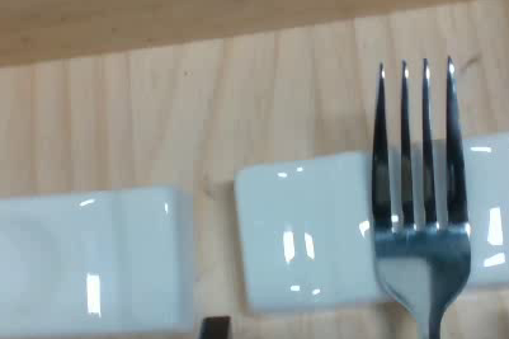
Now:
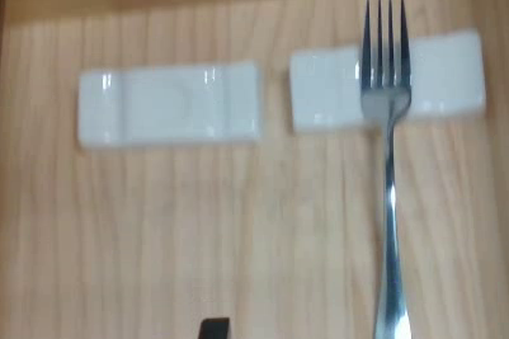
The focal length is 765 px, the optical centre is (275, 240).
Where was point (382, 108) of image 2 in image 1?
[416, 280]
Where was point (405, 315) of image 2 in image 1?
out of view
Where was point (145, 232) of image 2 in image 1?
out of view
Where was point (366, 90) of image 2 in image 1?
[383, 242]
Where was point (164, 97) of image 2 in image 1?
[6, 253]
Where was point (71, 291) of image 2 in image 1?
out of view
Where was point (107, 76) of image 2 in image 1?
out of view
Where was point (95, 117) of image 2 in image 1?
out of view
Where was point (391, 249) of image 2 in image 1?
out of view
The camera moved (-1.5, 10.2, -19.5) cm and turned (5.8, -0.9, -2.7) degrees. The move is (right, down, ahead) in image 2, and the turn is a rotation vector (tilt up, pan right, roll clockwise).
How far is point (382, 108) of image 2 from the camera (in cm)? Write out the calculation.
Same point in image 1: (416, 280)
Lens distortion: small
With the camera's turn undone = (416, 280) rotated by (-5.8, 0.9, 2.7) degrees = (426, 366)
Shift in y = 366 - 108 = 258 px
Pixels from centre = 366 - 240 = 126 px
Depth = (focal length * move down - pixels from centre * move ahead) / shift = (765 * 10.2 - 126 * (-19.5)) / 258 = (7803 - (-2457)) / 258 = 10260 / 258 = 39.8 cm
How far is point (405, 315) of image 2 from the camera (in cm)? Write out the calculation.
Same point in image 1: out of view, so can't triangulate
Depth by eye ~ 38.5 cm
